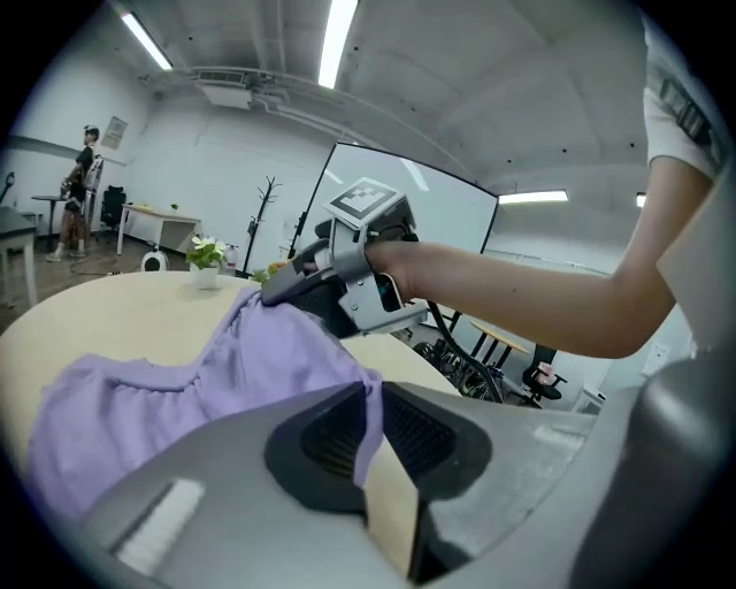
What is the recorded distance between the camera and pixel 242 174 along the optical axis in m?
2.11

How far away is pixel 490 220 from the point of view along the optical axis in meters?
0.95

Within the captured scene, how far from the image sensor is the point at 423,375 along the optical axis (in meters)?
0.45

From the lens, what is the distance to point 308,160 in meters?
2.40

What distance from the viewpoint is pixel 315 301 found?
0.605 ft

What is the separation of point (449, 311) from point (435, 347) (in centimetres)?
74.2

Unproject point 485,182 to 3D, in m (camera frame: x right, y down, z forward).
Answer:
(2.466, -2.477, 2.912)

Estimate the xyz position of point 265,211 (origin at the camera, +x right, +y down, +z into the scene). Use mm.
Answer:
(-1711, -1411, 2399)

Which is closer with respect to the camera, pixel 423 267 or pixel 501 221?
pixel 423 267

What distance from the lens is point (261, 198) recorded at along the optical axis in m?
2.31

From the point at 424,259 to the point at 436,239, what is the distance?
3.199ft

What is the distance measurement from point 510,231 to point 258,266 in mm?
5138

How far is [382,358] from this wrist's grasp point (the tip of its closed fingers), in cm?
37.3

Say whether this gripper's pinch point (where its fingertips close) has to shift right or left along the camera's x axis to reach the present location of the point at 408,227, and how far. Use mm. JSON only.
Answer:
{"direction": "right", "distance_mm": 35}

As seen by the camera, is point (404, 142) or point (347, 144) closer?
point (347, 144)

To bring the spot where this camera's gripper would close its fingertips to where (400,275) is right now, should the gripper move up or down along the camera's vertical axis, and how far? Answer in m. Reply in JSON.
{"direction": "up", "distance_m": 0.075}

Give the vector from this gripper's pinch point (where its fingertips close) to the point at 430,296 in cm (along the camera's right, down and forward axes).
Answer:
(5.3, -5.5, 6.0)

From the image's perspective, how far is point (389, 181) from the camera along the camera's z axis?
0.98 m

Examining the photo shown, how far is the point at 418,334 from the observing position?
345.2 centimetres

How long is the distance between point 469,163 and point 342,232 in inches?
164.86

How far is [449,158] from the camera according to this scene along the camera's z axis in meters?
2.68

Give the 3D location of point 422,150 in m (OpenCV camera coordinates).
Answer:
(1.004, -2.856, 2.685)

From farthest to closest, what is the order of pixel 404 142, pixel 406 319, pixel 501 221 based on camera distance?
1. pixel 501 221
2. pixel 404 142
3. pixel 406 319

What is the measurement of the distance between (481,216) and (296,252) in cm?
126.3

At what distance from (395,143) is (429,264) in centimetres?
383.0

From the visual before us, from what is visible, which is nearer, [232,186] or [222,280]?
[222,280]

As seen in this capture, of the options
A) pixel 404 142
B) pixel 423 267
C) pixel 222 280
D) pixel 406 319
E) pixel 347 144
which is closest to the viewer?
pixel 406 319
